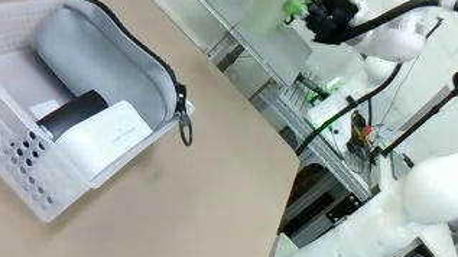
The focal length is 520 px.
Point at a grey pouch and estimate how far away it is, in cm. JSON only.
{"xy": [83, 39], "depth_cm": 61.2}
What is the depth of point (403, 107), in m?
2.709
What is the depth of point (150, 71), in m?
0.623
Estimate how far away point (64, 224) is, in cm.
48.7
